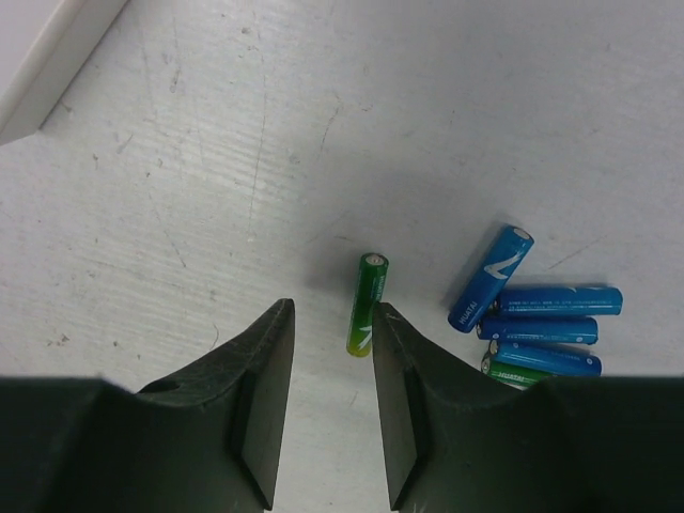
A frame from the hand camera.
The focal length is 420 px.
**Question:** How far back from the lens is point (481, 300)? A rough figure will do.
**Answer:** 15 cm

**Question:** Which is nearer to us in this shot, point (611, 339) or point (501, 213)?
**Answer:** point (501, 213)

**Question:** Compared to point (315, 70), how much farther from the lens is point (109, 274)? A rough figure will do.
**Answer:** 4 cm

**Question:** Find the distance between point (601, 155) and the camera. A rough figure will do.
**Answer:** 13 cm

